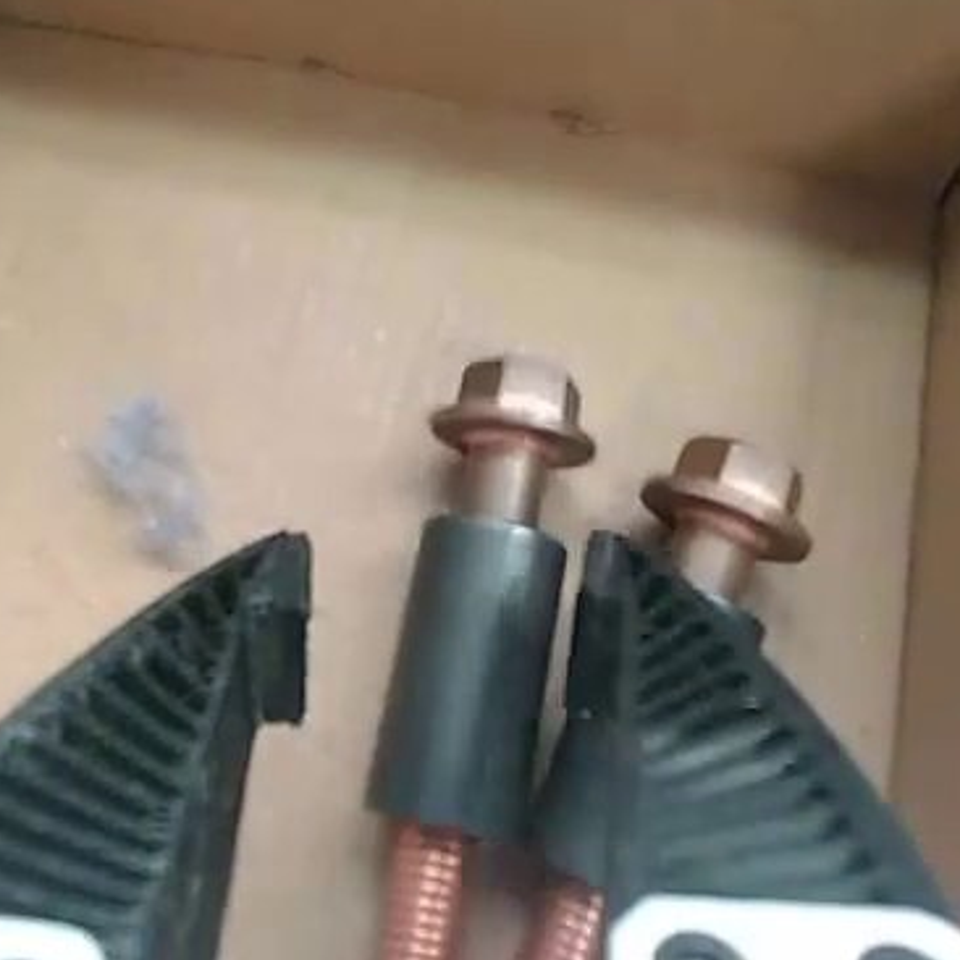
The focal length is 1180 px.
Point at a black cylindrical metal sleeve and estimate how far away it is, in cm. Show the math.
Pixel: (468, 683)
Edges: (441, 827), (502, 523)
Apparent size = √((502 − 441)² + (827 − 523)²) = 310 px
True size ≈ 3.3 cm
Distance = focal length × true size / apparent size = 1180 × 3.3 / 310 = 12.6 cm
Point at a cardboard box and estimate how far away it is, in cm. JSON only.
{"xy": [95, 77], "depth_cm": 18.1}
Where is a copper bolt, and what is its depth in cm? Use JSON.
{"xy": [730, 497], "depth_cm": 13.5}
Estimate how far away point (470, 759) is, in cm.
12.7
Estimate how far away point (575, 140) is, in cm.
17.6
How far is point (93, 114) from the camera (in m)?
0.18
